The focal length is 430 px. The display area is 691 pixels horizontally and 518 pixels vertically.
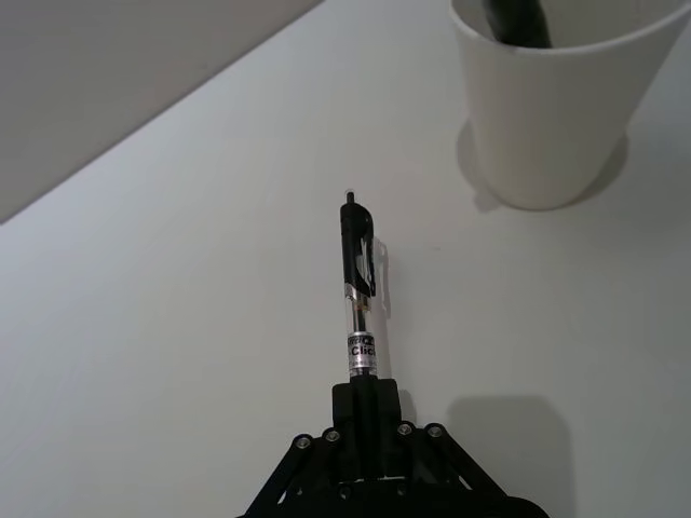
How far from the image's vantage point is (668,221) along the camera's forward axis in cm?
20.8

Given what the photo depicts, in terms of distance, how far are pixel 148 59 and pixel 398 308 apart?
0.925ft

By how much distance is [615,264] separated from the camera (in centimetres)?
20.5

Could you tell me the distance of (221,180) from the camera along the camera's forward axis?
0.301 metres

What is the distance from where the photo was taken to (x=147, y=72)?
1.117 feet

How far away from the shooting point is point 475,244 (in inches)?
9.02

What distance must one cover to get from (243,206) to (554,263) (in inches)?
7.52

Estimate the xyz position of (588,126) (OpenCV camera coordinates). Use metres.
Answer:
(0.093, -0.049, 0.162)

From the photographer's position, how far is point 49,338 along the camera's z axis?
0.272 metres

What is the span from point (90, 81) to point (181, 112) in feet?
0.223

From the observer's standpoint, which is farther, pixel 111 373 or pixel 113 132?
pixel 113 132

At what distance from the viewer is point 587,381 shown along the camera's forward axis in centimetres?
18.5

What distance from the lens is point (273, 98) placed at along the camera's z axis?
32.9cm

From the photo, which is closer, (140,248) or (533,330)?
(533,330)

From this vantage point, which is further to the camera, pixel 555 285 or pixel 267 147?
pixel 267 147

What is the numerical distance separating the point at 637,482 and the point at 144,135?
385 millimetres

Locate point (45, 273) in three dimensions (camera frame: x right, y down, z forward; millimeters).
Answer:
(-215, 14, 300)
